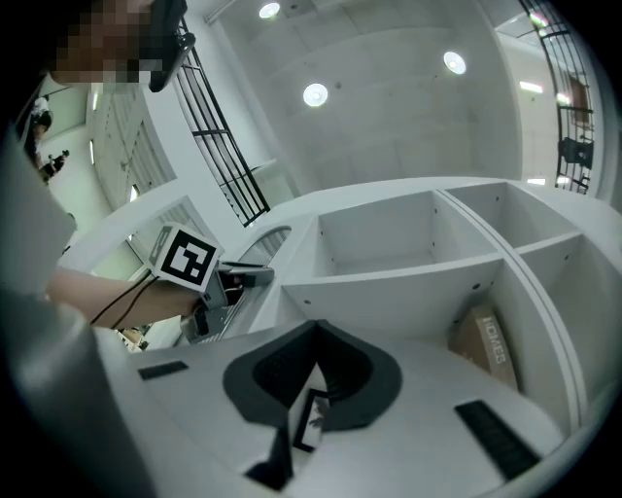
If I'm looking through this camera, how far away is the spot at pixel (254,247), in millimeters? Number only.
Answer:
500
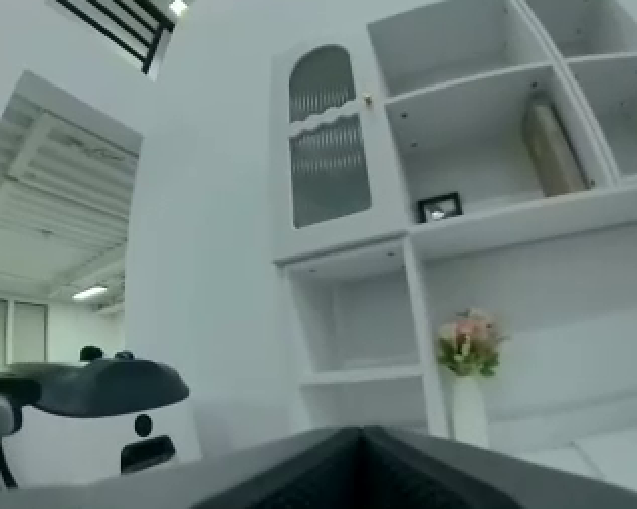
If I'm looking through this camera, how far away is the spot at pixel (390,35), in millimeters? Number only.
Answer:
772
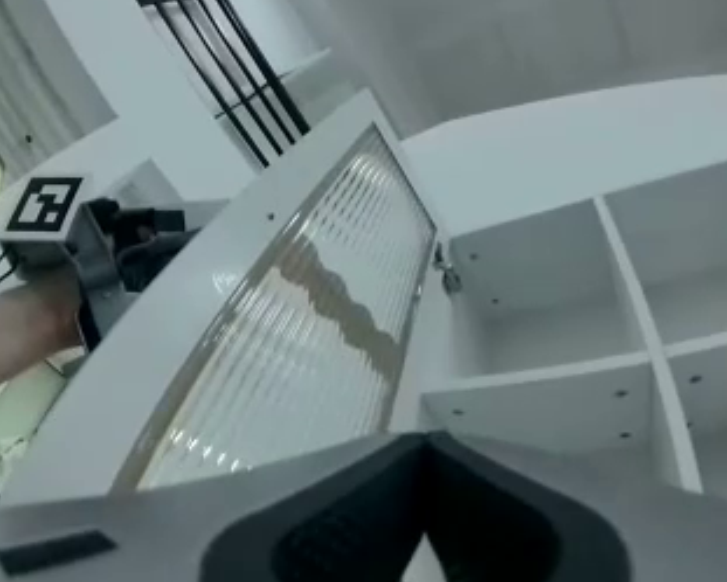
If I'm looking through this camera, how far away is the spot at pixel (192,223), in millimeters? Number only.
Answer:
268
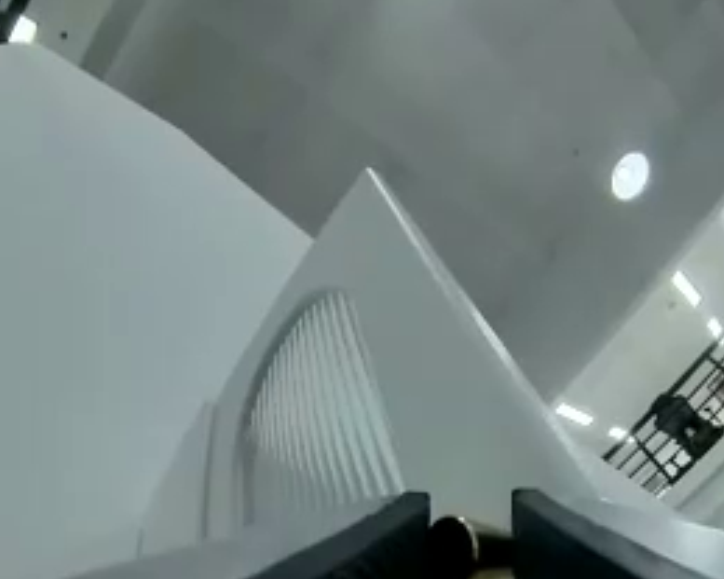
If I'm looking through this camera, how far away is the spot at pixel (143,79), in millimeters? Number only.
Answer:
3721
